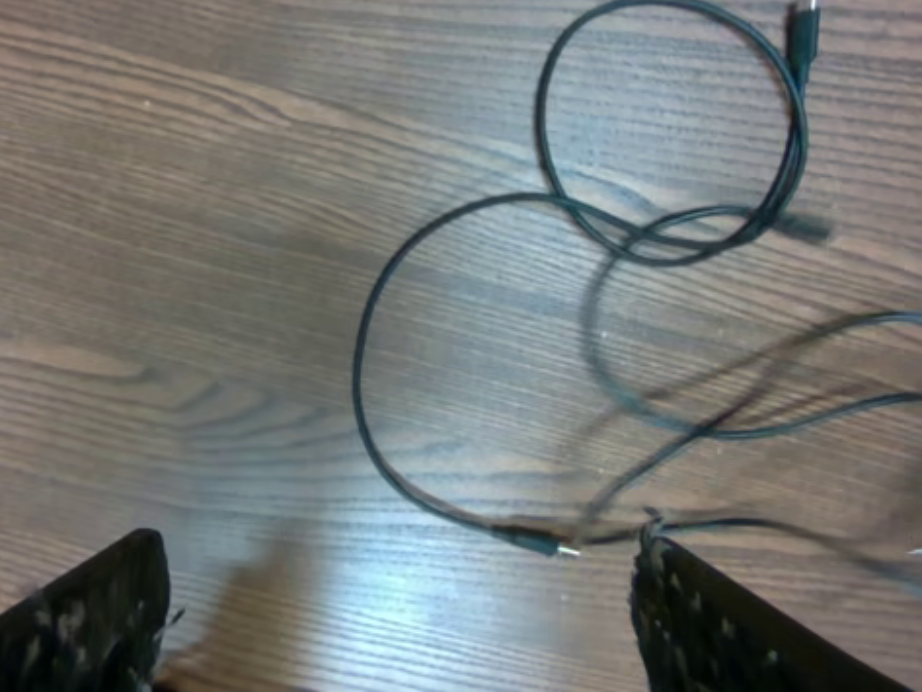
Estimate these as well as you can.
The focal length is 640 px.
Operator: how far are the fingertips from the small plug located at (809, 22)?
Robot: 14.2 in.
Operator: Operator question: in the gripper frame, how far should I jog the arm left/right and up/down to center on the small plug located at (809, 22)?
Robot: 8.0 in to the right / 3.1 in up.
